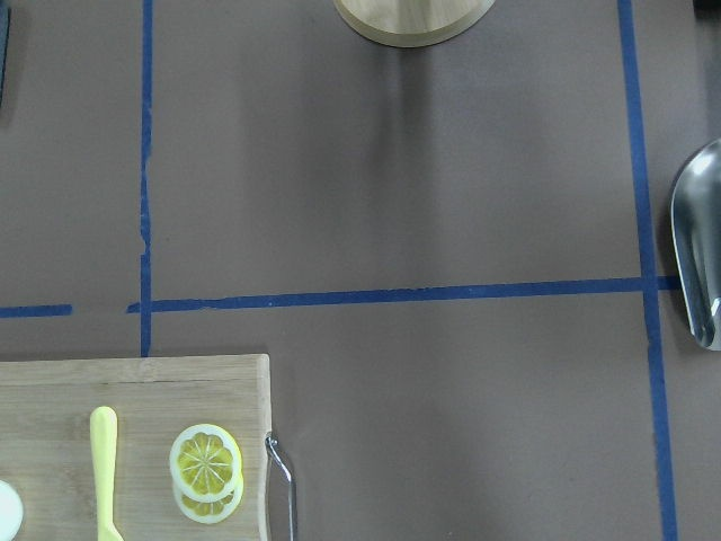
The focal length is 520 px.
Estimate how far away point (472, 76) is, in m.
0.413
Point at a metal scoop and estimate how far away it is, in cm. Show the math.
Position in the image: (696, 192)
Edges: (695, 152), (695, 338)
Size in pixels = 338 - 152 = 186 px
Real size ≈ 12.3 cm
Depth = focal length × real size / size in pixels = 520 × 12.3 / 186 = 34.4 cm
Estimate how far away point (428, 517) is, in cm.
39.2
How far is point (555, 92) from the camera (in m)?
0.400
